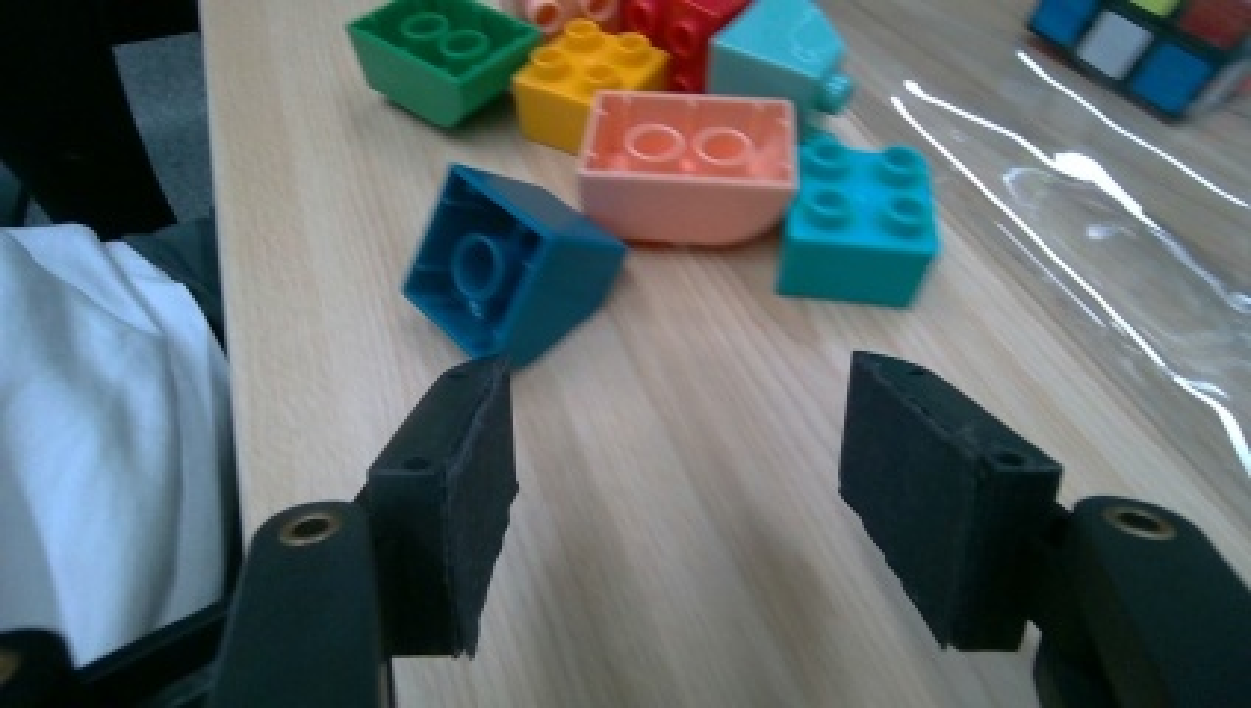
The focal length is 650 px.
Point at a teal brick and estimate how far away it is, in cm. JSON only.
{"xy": [863, 228], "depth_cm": 13.7}
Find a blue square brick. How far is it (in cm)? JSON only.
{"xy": [514, 272], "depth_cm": 13.2}
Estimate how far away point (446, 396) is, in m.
0.081
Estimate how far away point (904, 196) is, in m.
0.138
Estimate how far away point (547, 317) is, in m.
0.135
